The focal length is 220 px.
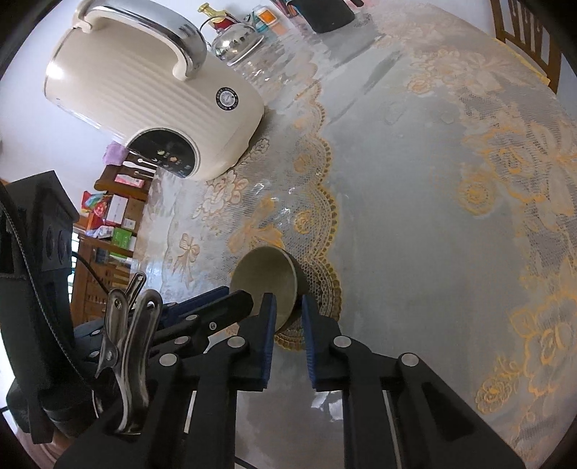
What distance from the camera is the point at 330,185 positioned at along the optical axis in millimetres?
169

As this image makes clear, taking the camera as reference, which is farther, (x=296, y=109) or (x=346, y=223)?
(x=296, y=109)

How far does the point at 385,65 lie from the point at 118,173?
103.5 centimetres

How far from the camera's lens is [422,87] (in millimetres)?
137

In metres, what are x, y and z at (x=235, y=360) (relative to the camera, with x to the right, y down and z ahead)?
(-0.019, 0.042, 0.070)

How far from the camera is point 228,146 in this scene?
0.754ft

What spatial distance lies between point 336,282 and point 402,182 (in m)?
0.082

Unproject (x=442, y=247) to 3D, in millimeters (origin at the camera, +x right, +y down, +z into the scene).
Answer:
(90, 3, 108)

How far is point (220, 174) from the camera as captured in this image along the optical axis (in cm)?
27.1

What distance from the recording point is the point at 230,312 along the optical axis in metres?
0.132

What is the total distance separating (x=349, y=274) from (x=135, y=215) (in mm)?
1905

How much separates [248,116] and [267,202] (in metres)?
0.112

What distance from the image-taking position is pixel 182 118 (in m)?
0.179

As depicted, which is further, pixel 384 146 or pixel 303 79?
pixel 303 79

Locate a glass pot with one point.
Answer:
(238, 43)

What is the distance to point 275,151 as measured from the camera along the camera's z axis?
8.84 inches

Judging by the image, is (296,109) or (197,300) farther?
(296,109)

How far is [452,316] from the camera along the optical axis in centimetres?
9.4
